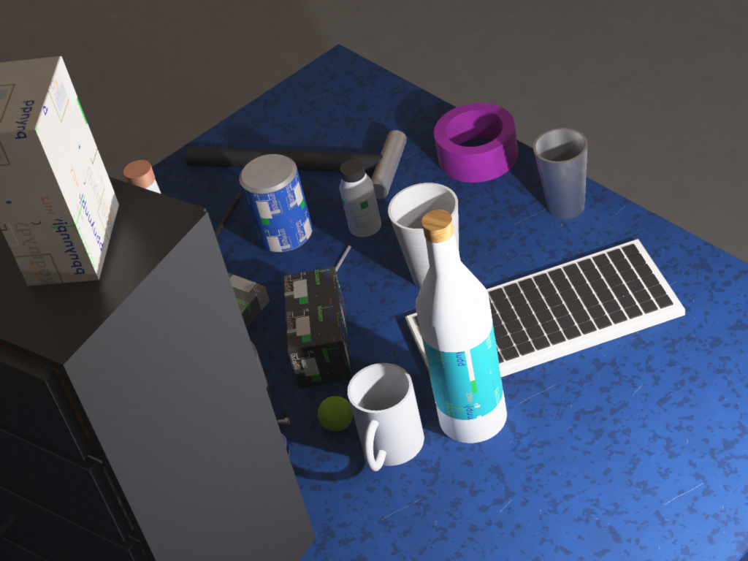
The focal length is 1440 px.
The ball at x=334, y=413 appears at a camera distance of 1.61 meters.
The camera sees the can at x=276, y=202 at a depth of 1.80 meters.
Of the mug at x=390, y=426 and the box at x=51, y=177, the more distant from the viewpoint is the mug.
The camera is separated from the spot at x=406, y=196 by 1.74 meters.
As for the spot at x=609, y=144 and the spot at x=660, y=278, the farther away is the spot at x=609, y=144.
In camera coordinates, the spot at x=237, y=128 has a depth of 2.07 meters.
Comparing the spot at x=543, y=14 and the spot at x=585, y=193, the smaller distance from the camera belongs to the spot at x=585, y=193.
From the viewpoint of this photo, the spot at x=134, y=541 is 1.28 meters away.
